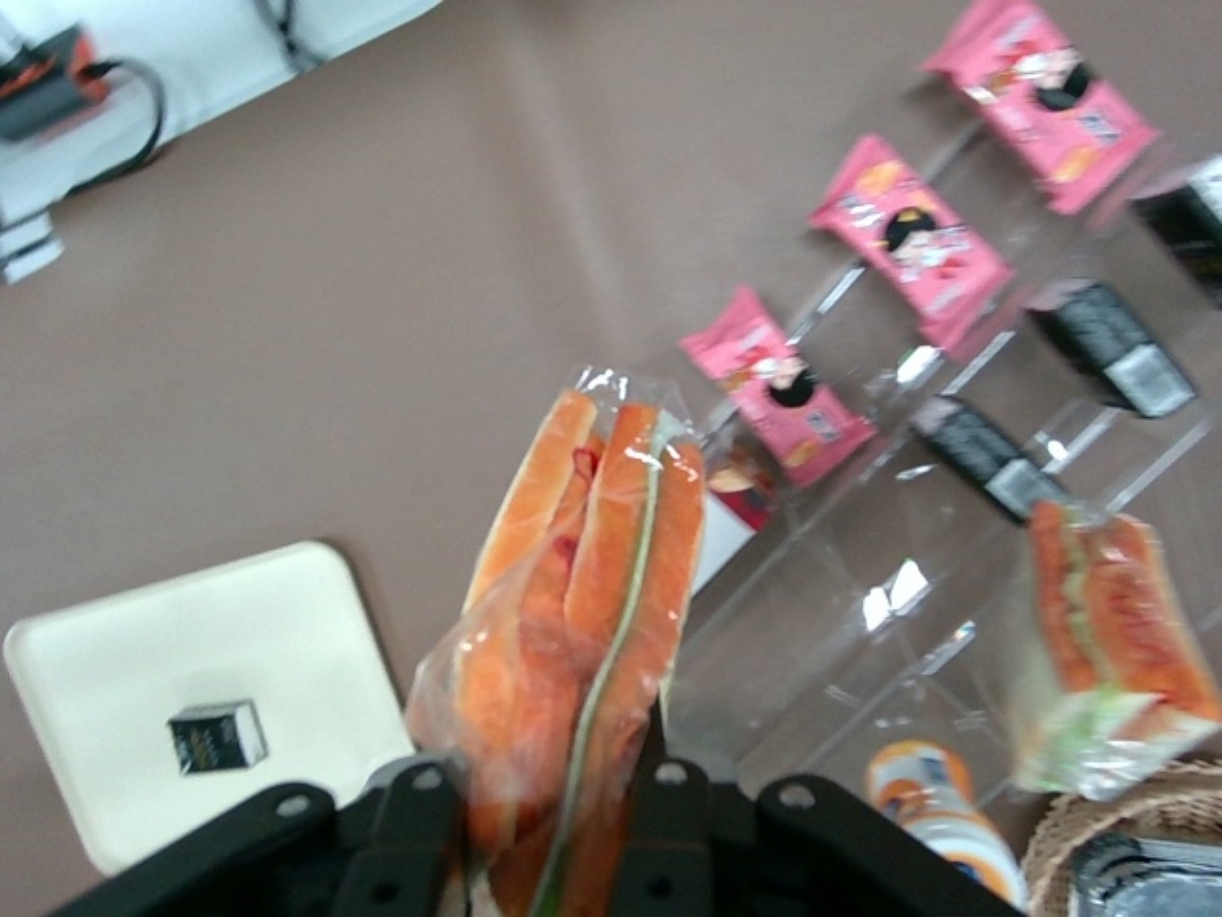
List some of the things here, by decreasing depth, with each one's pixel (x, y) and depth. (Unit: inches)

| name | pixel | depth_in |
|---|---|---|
| white tray | [98, 682] | 26.9 |
| small black box | [228, 736] | 24.8 |
| clear plastic organizer | [860, 619] | 20.9 |
| wicker basket | [1184, 799] | 17.9 |
| pink snack packet | [745, 352] | 17.6 |
| pink snack packet | [877, 203] | 16.5 |
| pink snack packet | [1077, 134] | 15.6 |
| small black box | [972, 446] | 14.2 |
| white orange bottle | [923, 788] | 13.7 |
| small black box | [1096, 331] | 13.4 |

